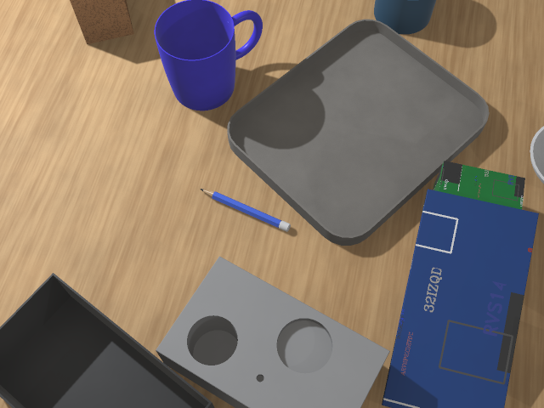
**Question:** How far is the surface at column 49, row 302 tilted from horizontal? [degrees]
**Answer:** Approx. 90°.

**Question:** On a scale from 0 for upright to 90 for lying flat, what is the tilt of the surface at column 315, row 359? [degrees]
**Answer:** Approx. 90°.

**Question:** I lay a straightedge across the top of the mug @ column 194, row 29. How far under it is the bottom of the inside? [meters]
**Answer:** Approx. 0.09 metres.

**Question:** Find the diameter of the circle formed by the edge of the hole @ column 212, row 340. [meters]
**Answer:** Approx. 0.04 metres.

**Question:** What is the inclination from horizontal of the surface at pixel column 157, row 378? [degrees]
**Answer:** Approx. 0°.

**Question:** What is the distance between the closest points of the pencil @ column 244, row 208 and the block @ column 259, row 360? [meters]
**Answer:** Approx. 0.07 metres.

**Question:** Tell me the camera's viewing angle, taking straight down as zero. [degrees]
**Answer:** Approx. 27°.

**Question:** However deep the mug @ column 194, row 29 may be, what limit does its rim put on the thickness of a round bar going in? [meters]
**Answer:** Approx. 0.08 metres.

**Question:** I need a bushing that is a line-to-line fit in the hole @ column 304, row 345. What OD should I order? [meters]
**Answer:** Approx. 0.05 metres.

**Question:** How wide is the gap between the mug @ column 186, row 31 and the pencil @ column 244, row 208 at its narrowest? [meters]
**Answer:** Approx. 0.10 metres.

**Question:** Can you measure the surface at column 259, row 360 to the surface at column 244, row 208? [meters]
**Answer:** Approx. 0.17 metres.

